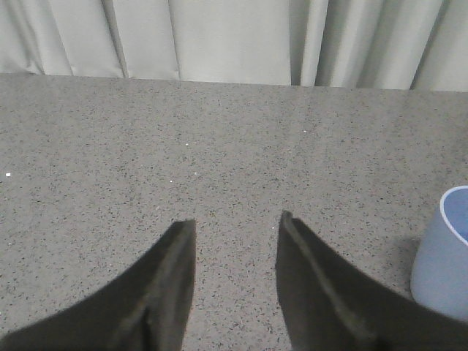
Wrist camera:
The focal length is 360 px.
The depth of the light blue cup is 28.2 cm.
